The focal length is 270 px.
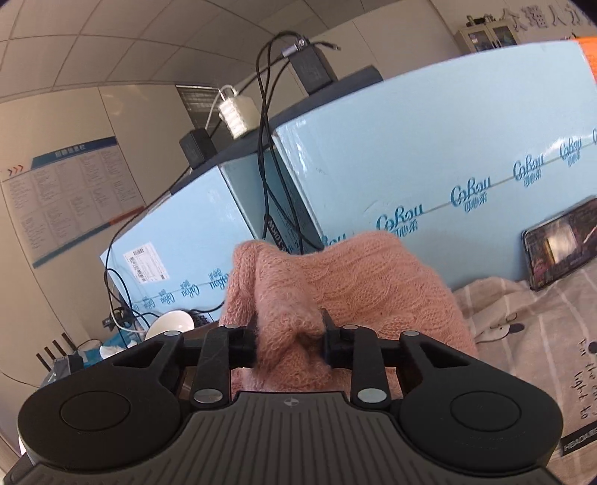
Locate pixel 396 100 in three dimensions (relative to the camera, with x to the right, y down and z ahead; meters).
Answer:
(0.098, -0.136, 0.219)

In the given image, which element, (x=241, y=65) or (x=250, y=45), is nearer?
(x=250, y=45)

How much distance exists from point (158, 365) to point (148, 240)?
418 millimetres

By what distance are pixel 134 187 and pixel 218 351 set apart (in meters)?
2.469

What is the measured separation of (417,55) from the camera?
2.481m

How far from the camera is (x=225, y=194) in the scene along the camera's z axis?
0.323 m

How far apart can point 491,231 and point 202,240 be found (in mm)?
359

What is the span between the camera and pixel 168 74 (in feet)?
7.770

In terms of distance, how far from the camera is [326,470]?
0.119 ft

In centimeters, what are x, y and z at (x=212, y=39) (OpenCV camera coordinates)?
(-76.0, -205.5, 211.0)

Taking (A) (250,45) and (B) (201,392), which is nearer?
(B) (201,392)

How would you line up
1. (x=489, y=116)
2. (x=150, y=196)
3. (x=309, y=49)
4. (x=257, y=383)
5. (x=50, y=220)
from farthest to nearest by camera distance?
(x=150, y=196) > (x=50, y=220) > (x=309, y=49) > (x=489, y=116) > (x=257, y=383)

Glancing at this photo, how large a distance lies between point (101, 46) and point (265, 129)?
2.210 meters

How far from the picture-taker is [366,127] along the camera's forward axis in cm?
23.8

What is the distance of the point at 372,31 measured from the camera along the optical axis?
2.537 metres

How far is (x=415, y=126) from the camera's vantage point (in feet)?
0.738

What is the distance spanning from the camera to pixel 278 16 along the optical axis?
209.5cm

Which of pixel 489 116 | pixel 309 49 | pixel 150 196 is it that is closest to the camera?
pixel 489 116

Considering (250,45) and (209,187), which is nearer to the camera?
(209,187)

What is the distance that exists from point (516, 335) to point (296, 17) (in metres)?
3.249

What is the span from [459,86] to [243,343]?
273 millimetres

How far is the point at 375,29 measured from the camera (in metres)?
2.507

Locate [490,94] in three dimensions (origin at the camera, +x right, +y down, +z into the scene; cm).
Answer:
(19.1, -14.6, 18.4)
